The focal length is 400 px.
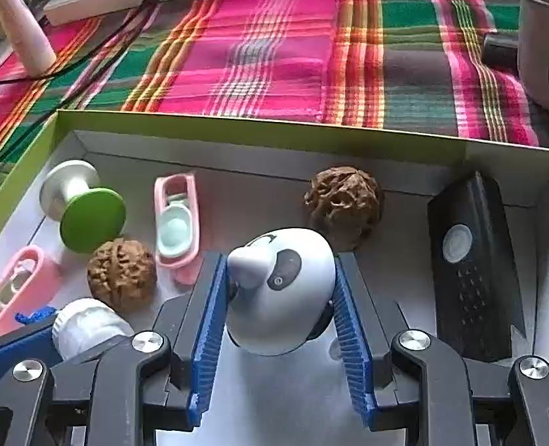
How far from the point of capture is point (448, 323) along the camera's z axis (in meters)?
0.11

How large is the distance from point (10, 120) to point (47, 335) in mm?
239

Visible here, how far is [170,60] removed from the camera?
0.831 ft

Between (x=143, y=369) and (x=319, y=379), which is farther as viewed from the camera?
(x=319, y=379)

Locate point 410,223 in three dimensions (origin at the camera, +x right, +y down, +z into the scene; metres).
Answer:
(0.053, 0.001, 0.151)

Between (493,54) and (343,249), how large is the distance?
14.6 cm

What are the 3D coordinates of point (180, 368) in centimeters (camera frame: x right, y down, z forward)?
(-1.9, 3.1, 7.8)

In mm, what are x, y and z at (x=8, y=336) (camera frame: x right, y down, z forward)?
(-94, 45, 119)

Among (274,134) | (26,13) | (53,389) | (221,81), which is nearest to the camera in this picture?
(53,389)

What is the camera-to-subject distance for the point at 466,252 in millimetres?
116

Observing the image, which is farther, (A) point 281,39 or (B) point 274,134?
(A) point 281,39

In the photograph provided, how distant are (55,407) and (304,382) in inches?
3.32

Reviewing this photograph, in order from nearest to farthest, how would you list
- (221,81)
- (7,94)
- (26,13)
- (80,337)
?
(80,337), (221,81), (26,13), (7,94)

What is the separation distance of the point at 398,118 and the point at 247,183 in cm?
7.9

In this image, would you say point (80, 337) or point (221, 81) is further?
point (221, 81)

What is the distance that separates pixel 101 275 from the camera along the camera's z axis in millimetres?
144

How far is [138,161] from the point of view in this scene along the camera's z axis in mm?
204

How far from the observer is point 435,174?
142mm

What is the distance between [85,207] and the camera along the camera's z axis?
0.519 feet

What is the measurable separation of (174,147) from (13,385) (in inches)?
5.42

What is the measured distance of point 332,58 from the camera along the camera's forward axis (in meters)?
0.21

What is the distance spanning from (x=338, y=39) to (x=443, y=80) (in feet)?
0.24

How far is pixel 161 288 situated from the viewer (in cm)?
16.2
